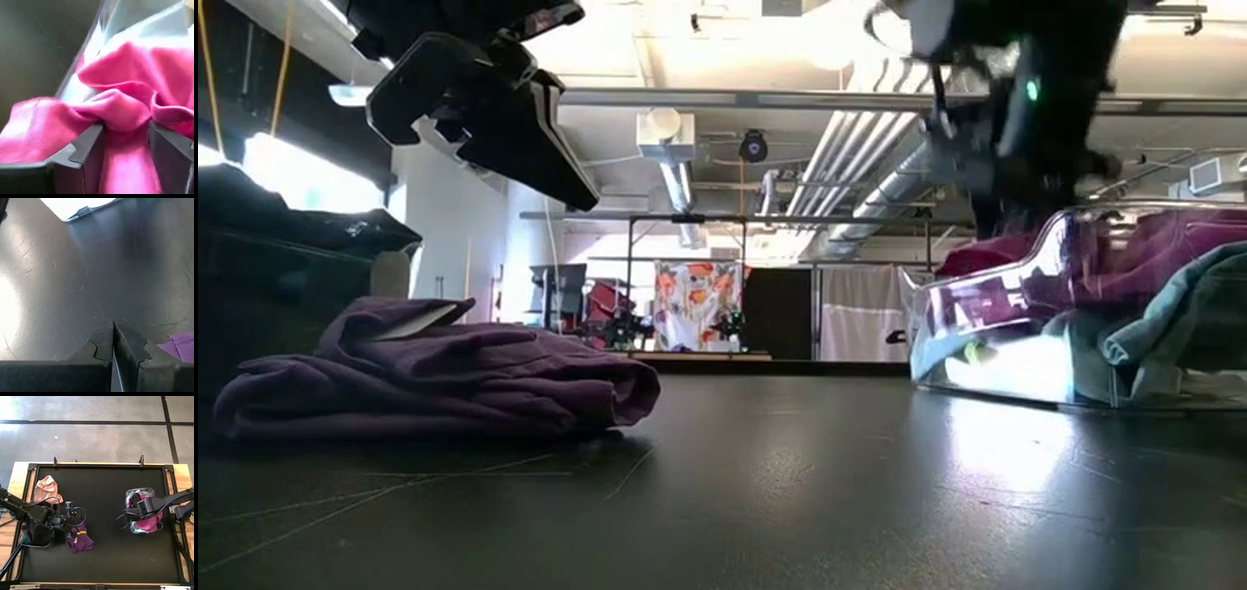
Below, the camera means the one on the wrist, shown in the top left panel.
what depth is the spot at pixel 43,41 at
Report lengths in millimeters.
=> 195 mm
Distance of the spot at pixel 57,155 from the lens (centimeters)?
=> 6.5 cm
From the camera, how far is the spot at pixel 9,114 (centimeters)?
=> 18.4 cm
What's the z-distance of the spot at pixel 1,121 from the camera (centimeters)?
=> 18.2 cm
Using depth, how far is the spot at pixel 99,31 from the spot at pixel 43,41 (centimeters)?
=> 6.3 cm
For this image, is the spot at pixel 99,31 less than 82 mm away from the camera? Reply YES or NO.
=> NO
